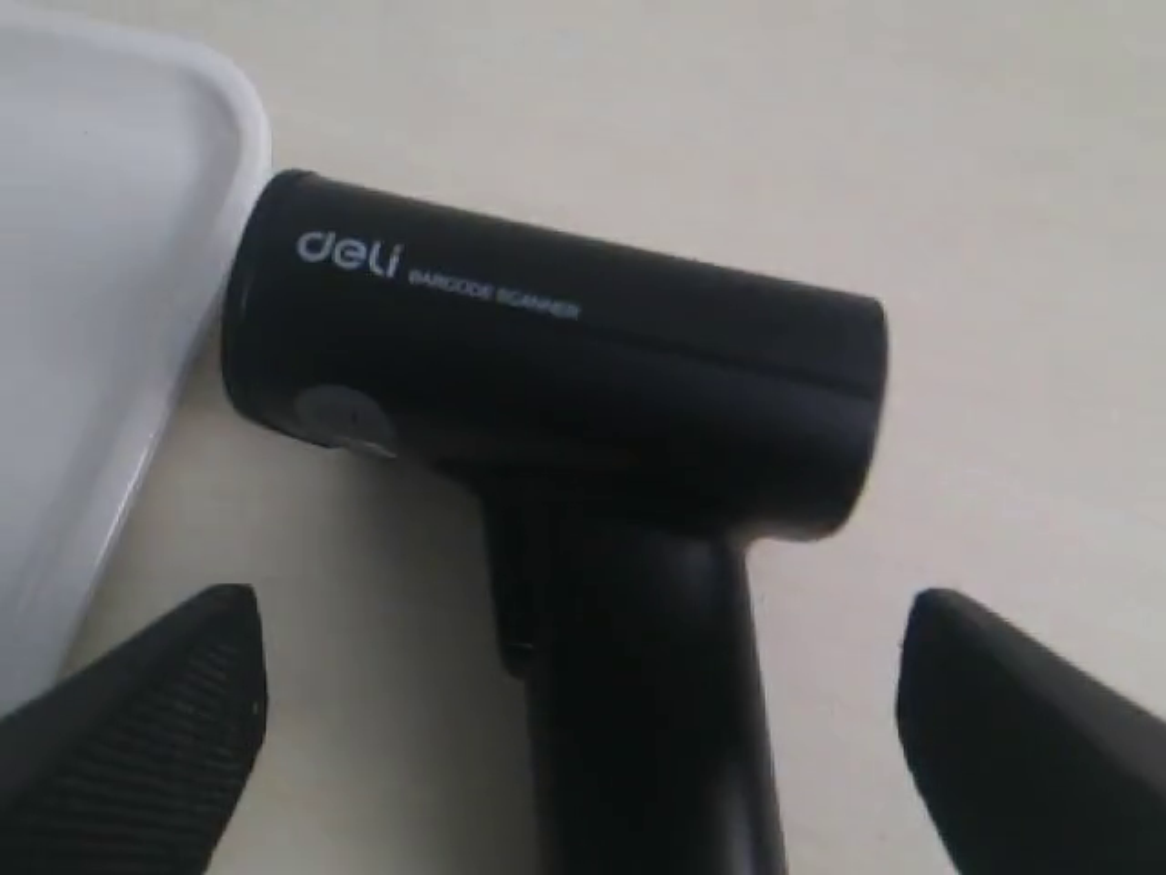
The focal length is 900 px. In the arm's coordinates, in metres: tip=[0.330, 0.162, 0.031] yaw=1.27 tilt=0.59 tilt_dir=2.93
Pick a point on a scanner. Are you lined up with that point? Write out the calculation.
Scanner: at (563, 365)
Where the gripper would land: (579, 638)
Offset right in the picture ≈ -0.003 m
Offset up in the picture ≈ 0.039 m
Picture right, in the arm's axes = (cos(yaw), sin(yaw)) = (cos(1.27), sin(1.27)) = (0.296, 0.955)
Picture up, in the arm's axes = (-sin(yaw), cos(yaw)) = (-0.955, 0.296)
Move = offset right × picture right + offset up × picture up = -0.003 × (0.296, 0.955) + 0.039 × (-0.955, 0.296) = (-0.038, 0.009) m
Target = tip + move = (0.330, 0.162) + (-0.038, 0.009) = (0.292, 0.171) m
Distance to move = √((-0.038)² + 0.009²) = 0.039 m
Lined up (within 0.02 m)? 0.039 ≥ 0.02, so no
